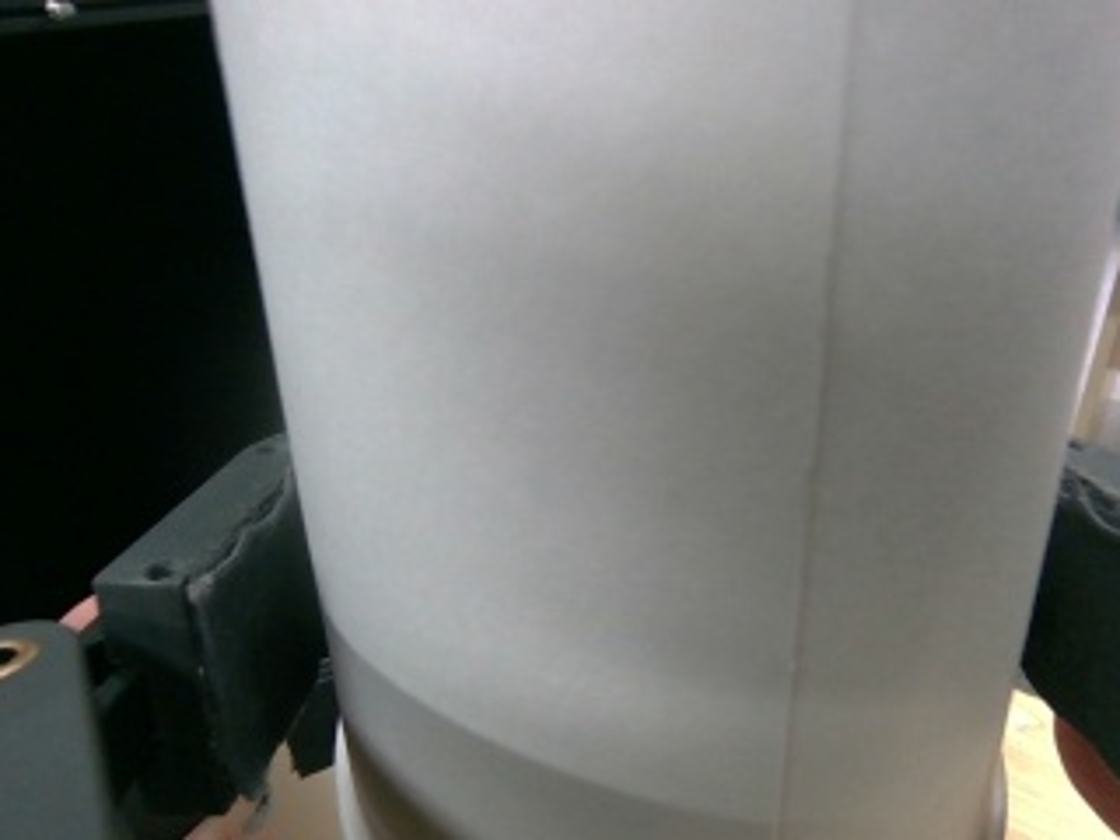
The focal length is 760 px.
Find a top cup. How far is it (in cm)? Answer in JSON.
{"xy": [558, 386], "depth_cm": 4.8}
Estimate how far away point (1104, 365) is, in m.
1.359
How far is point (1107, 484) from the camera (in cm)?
7.6
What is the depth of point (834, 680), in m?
0.056
